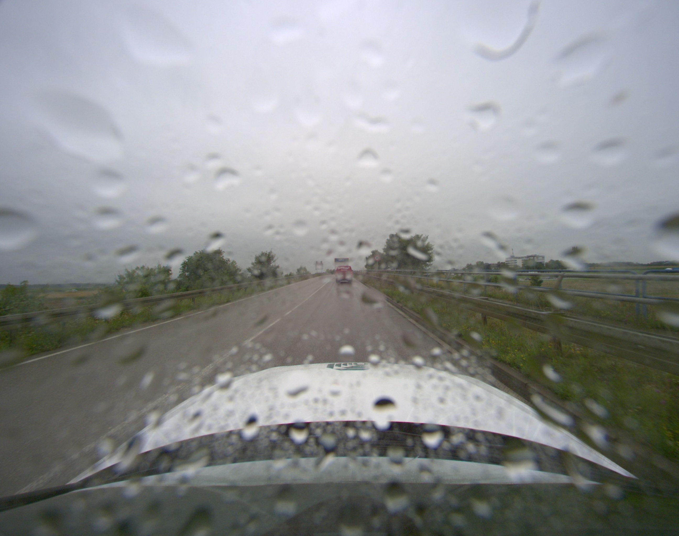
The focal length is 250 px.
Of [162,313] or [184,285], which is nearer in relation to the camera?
[162,313]

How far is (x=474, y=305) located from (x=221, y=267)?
21.1 metres

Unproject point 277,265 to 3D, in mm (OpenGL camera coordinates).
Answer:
(-9910, 120, -37490)

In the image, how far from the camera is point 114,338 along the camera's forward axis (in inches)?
241

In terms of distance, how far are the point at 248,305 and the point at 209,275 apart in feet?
35.1

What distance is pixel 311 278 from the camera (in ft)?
153

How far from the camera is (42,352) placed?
5196 mm

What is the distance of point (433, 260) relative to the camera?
31.7m

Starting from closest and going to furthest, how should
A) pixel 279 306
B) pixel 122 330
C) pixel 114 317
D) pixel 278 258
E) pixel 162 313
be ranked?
pixel 122 330 → pixel 114 317 → pixel 162 313 → pixel 279 306 → pixel 278 258

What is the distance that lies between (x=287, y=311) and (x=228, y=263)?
16.5m

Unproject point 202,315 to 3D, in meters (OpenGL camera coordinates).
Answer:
(-4.89, -1.68, -8.79)

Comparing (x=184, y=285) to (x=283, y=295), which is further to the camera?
(x=184, y=285)

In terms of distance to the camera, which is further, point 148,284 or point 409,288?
point 148,284

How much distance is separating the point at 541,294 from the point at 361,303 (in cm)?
664

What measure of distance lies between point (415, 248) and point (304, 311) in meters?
24.9

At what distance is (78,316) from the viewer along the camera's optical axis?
6.41 meters

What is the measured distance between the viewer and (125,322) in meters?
7.88

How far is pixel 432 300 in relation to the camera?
869cm

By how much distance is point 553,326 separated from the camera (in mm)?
3511

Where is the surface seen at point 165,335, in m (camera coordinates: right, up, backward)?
(-4.33, -1.66, -6.16)

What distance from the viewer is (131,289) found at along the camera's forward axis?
1505 cm

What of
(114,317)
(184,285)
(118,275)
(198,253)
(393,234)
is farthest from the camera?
(393,234)

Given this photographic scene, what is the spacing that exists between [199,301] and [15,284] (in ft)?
23.4
